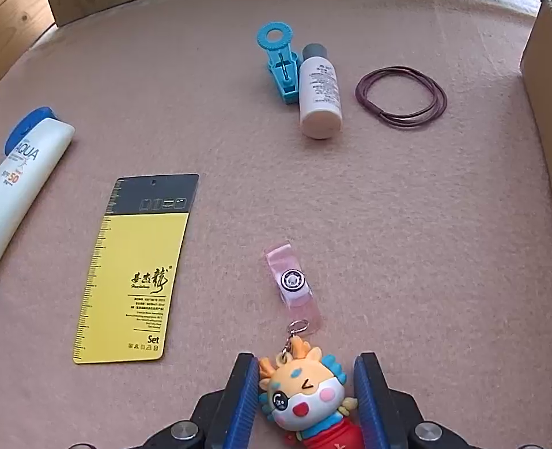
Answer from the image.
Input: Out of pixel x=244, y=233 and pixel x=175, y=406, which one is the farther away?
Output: pixel x=244, y=233
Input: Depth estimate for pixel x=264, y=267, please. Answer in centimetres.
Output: approx. 14.5cm
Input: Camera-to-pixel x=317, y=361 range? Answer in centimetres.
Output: approx. 10.9cm
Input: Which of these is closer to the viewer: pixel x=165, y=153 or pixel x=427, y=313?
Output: pixel x=427, y=313
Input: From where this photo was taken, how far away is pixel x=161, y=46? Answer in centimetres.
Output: approx. 25.9cm
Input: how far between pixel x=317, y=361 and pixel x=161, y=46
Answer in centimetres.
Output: approx. 27.0cm
